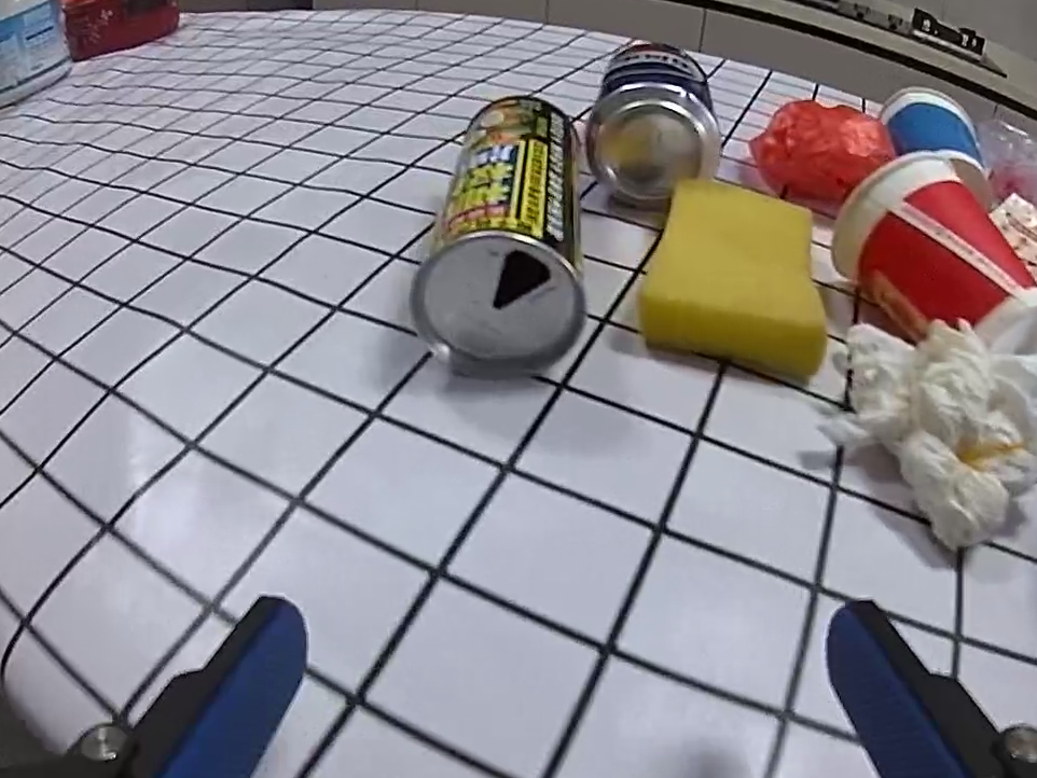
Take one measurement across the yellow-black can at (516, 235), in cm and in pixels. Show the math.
Physical span ≈ 4.6 cm
Edge pixels: (429, 235), (581, 235)
Apparent span = 581 − 429 = 152 px
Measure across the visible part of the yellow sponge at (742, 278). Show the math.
Physical span ≈ 6.2 cm
Edge pixels: (652, 256), (822, 299)
Apparent span = √((822 − 652)² + (299 − 256)²) = 175 px
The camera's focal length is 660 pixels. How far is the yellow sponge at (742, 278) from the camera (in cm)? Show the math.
Depth = focal length × physical span / apparent span = 660 × 6.2 / 175 = 23.4 cm
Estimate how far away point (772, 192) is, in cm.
32.9
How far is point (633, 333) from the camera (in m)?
0.23
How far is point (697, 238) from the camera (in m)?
0.24
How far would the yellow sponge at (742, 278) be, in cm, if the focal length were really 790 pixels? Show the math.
Depth = focal length × physical span / apparent span = 790 × 6.2 / 175 = 28.0 cm
